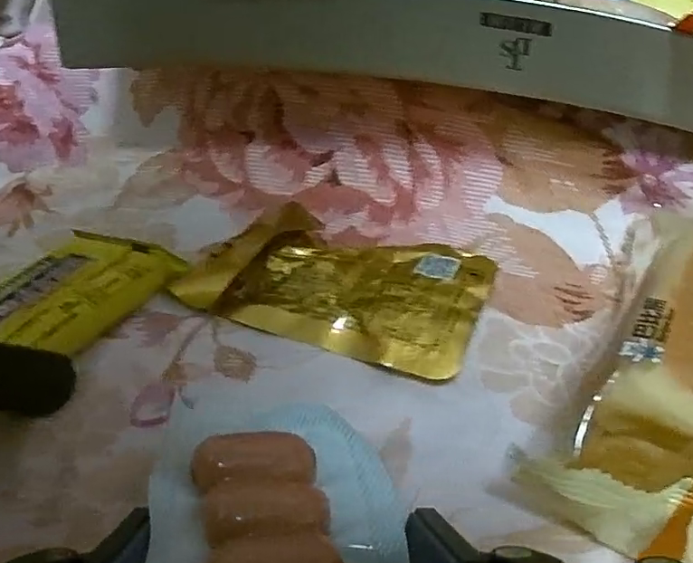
### What's the range from the camera to the shallow grey box located at x=459, y=52? No need to be exact. Say it as you would aloud.
Nine inches

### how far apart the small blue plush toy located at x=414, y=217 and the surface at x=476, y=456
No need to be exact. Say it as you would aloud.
Small blue plush toy not visible

### Between the surface at x=591, y=558 and the gold foil pouch located at x=359, y=306, which is further from where the shot was taken?
The gold foil pouch located at x=359, y=306

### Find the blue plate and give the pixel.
Blue plate not visible

